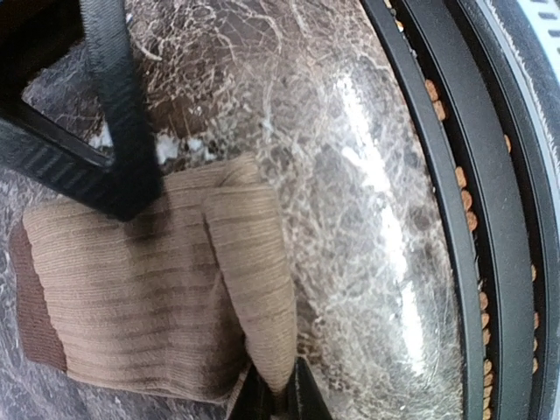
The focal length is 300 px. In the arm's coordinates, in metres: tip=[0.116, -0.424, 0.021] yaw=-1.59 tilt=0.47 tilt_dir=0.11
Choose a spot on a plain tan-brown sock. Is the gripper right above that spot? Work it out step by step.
Plain tan-brown sock: pixel (149, 289)
Spot straight below the gripper: (279, 367)
Offset right in the image ~ -0.046 m
Offset up in the image ~ 0.025 m
Image right, in the arm's axes = (cos(yaw), sin(yaw)) = (cos(-1.59), sin(-1.59)) = (-0.019, -1.000)
Image up, in the arm's axes = (-sin(yaw), cos(yaw)) = (1.000, -0.019)
Move = offset right * image right + offset up * image up = -0.046 * (-0.019, -1.000) + 0.025 * (1.000, -0.019) = (0.026, 0.046) m
Target = tip + move = (0.116, -0.424) + (0.026, 0.046) = (0.142, -0.378) m
Distance to move = sqrt(0.026**2 + 0.046**2) = 0.053 m
Lined up (within 0.02 m)? 0.053 >= 0.02, so no
